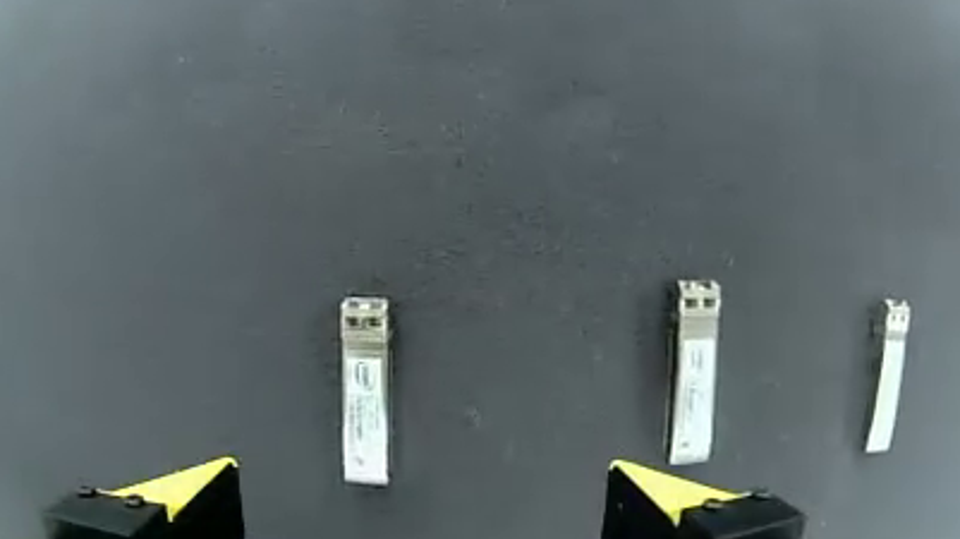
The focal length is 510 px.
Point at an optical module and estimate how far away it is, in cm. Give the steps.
Position in the image: (367, 391)
Edges: (365, 298), (365, 485)
Size in the image = 485 - 298 = 187 px
Physical size ≈ 5.8 cm
Depth = focal length × physical size / size in the image = 510 × 5.8 / 187 = 15.8 cm
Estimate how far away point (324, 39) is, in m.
0.16
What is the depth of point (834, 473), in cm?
12.9
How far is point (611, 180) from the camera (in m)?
0.15
